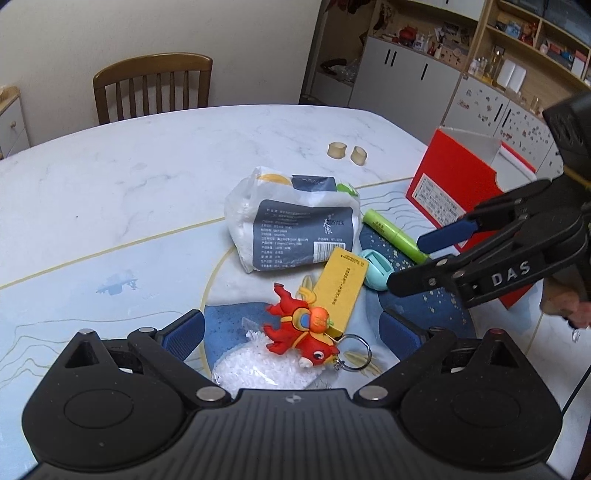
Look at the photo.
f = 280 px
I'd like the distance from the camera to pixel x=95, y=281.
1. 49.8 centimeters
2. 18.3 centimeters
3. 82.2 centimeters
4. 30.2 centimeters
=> 2
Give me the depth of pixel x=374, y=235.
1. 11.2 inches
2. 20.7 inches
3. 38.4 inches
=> 1
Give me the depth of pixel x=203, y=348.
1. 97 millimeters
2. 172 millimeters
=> 2
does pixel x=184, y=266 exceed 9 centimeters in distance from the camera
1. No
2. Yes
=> 2
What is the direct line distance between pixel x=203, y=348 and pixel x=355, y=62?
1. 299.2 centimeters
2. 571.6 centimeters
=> 1
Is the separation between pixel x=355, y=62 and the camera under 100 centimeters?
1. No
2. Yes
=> 1
